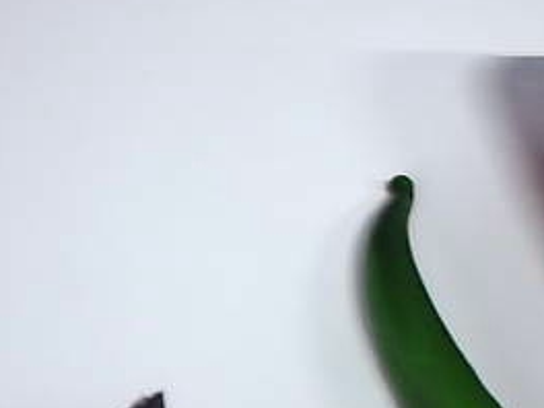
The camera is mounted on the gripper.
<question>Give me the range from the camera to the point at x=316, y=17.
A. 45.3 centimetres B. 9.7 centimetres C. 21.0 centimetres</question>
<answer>A</answer>
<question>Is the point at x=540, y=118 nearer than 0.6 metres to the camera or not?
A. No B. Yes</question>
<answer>B</answer>
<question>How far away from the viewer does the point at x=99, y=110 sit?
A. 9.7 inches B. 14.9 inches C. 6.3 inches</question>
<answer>B</answer>
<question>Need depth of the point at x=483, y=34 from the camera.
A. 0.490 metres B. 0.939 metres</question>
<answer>A</answer>
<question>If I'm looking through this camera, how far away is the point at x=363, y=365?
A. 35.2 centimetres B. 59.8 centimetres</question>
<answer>A</answer>
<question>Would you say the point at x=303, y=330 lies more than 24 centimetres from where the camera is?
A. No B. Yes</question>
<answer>B</answer>
